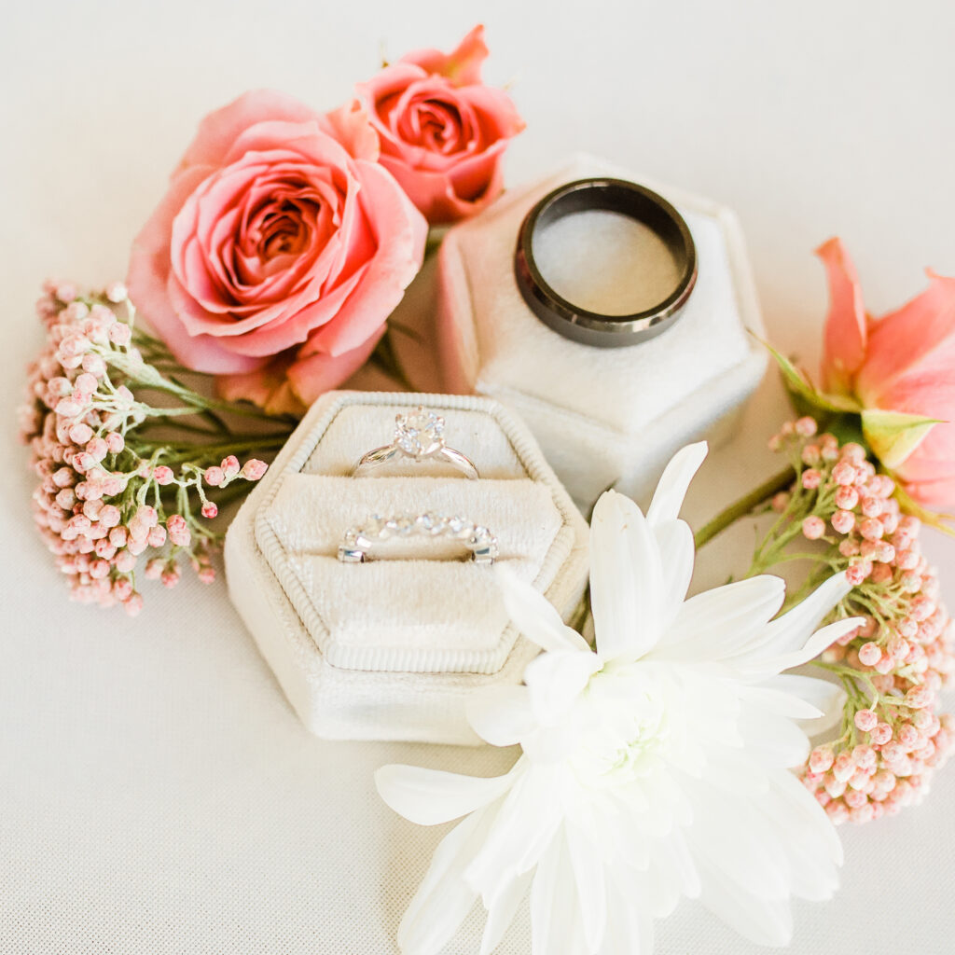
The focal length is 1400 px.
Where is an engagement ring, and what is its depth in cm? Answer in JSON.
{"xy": [416, 445], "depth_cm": 17.6}
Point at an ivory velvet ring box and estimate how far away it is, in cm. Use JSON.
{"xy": [411, 581], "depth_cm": 16.8}
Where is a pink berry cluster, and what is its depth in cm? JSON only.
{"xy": [115, 458], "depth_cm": 17.9}
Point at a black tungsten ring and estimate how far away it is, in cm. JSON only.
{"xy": [625, 205], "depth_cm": 19.7}
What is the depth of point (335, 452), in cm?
18.0
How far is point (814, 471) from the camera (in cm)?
18.4
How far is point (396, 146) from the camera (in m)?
0.194
